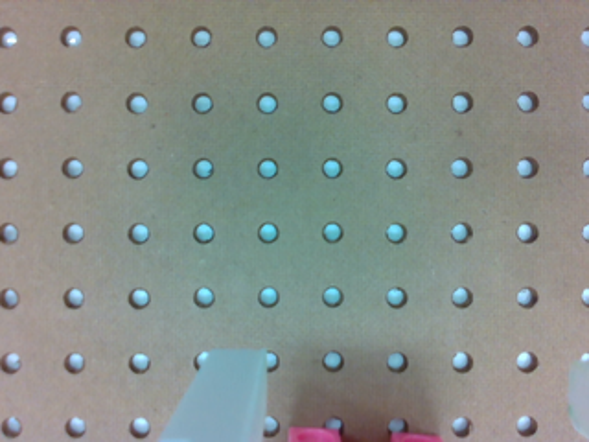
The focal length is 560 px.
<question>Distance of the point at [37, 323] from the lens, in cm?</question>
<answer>20.6</answer>
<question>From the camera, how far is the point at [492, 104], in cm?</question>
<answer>20.5</answer>
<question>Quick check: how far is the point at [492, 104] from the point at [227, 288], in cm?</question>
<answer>11.7</answer>
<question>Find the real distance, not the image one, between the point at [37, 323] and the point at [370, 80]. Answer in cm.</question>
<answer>14.9</answer>
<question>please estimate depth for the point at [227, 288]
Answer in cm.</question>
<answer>20.6</answer>
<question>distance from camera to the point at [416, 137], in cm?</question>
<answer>20.5</answer>
